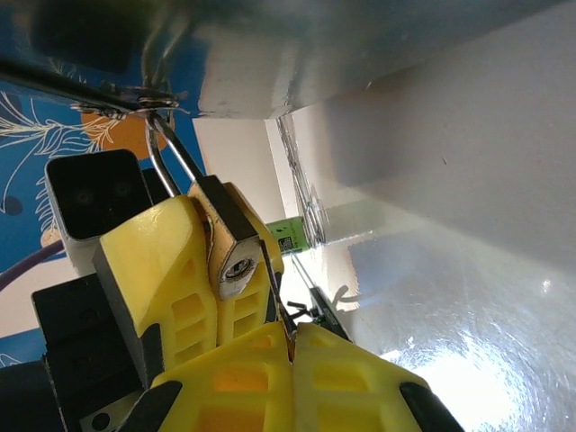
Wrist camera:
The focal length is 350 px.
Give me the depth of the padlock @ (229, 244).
Maybe 92 millimeters.
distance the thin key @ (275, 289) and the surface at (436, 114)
83 millimeters
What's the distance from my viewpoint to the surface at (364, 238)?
It's roughly 237 millimeters from the lens.
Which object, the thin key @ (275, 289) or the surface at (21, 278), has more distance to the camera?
The surface at (21, 278) is farther.
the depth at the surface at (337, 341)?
It's about 80 millimeters away.
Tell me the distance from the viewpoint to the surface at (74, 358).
Maybe 137 millimeters.
